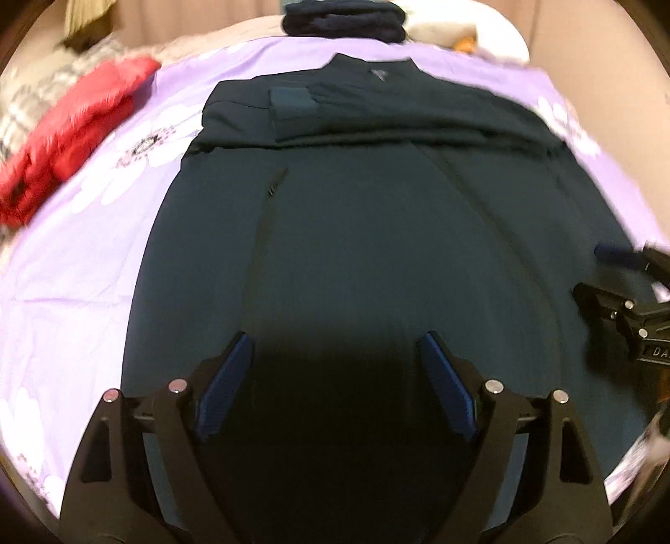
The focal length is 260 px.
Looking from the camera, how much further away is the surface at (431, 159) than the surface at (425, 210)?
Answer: 4.2 centimetres
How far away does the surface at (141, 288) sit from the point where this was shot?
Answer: 12.7 centimetres
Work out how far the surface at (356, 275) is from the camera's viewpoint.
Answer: 13.3 centimetres
